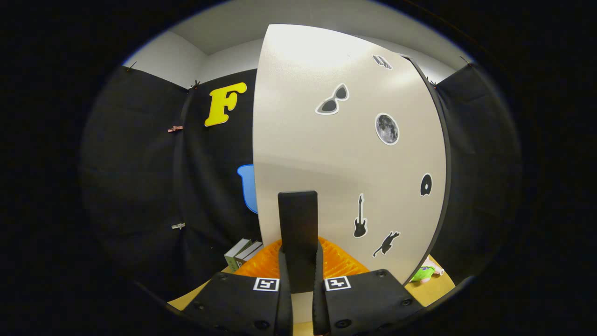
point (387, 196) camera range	6.5 in
